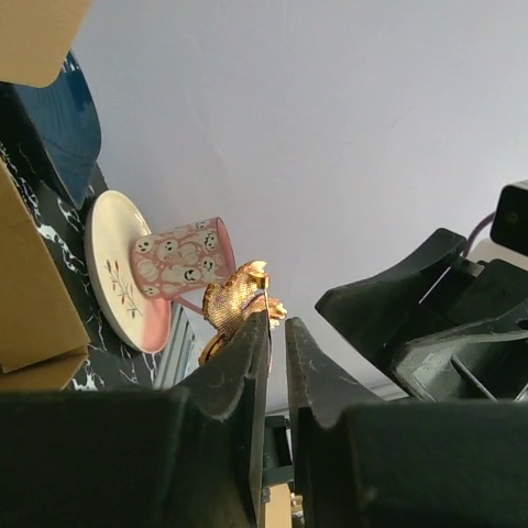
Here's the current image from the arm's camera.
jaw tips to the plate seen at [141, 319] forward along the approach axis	21.4 centimeters.
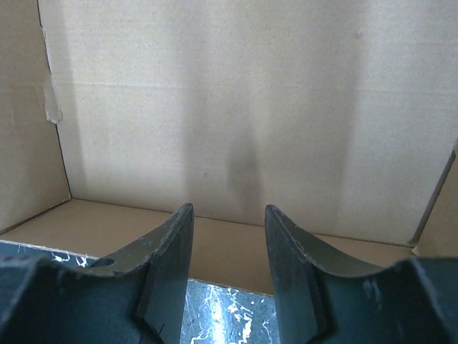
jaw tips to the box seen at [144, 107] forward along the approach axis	6.8 centimeters.
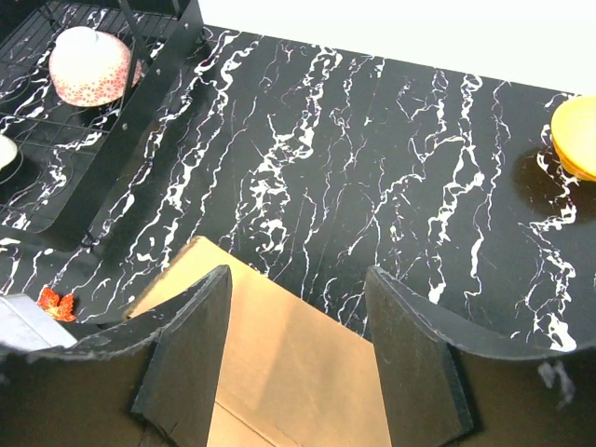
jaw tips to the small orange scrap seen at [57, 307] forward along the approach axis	9.9 centimeters.
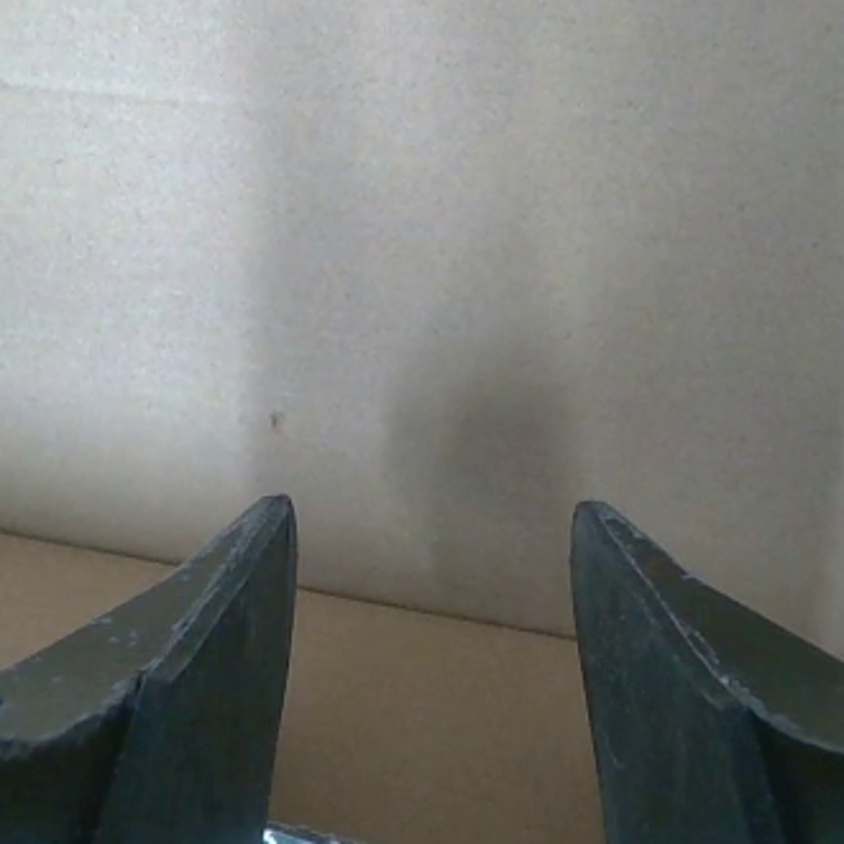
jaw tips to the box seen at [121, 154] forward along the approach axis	6.3 centimeters.
